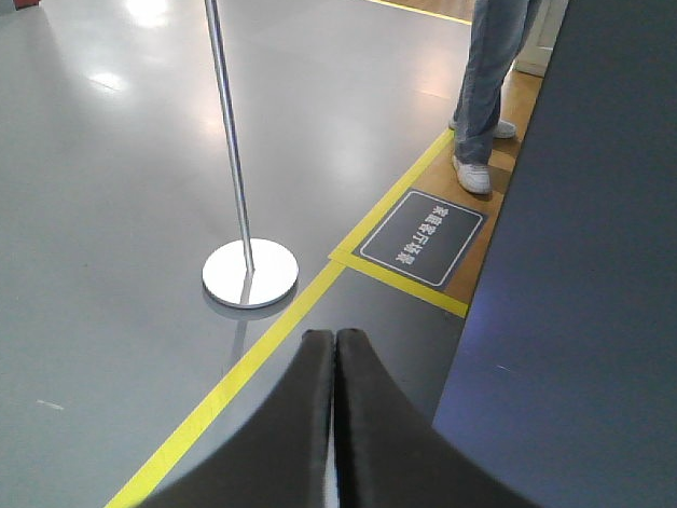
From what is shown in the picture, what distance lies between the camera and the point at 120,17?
3.210 meters

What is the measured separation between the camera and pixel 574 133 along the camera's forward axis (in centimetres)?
48.3

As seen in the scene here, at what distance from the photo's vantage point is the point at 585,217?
0.524 meters

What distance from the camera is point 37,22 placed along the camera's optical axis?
3095 mm

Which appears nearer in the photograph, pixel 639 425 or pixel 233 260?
pixel 639 425

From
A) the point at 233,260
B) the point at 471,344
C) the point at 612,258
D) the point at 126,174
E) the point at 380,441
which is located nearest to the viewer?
the point at 380,441

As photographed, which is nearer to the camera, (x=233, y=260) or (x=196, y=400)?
(x=196, y=400)

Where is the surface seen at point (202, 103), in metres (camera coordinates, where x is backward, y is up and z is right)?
(-2.413, 0.687, -0.618)

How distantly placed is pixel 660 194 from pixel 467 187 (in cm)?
151.5

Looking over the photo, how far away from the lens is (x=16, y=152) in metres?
2.050

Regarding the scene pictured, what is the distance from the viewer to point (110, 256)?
64.56 inches

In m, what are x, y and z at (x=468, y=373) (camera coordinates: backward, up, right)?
(-0.743, -0.164, 0.178)

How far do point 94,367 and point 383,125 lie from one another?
153.1cm

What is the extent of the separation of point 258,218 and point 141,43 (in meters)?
1.716

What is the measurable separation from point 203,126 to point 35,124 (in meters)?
0.681

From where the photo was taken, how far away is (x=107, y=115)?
7.499 feet

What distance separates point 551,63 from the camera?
0.460m

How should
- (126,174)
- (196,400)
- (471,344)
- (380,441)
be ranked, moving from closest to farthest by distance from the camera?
(380,441)
(471,344)
(196,400)
(126,174)

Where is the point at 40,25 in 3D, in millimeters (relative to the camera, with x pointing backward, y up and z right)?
(-3067, 1323, -1721)

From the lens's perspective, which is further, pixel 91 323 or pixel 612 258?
pixel 91 323

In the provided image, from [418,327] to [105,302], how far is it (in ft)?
2.854

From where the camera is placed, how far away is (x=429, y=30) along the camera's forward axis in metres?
3.295

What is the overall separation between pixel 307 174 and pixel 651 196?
1.614 meters
